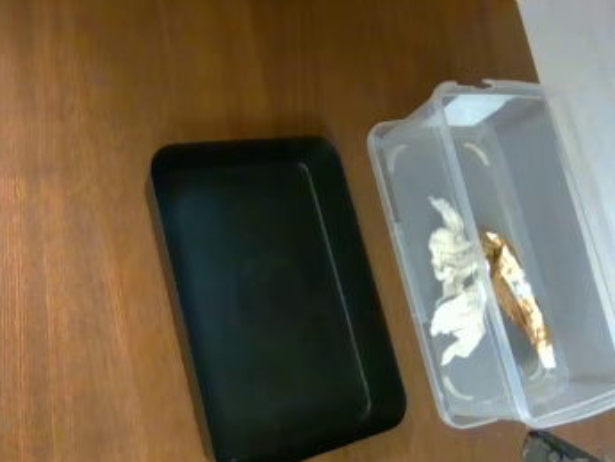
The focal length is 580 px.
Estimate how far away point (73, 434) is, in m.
0.431
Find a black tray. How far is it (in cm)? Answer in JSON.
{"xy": [298, 386], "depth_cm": 51.6}
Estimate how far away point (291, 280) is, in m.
0.539
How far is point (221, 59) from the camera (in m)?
0.565
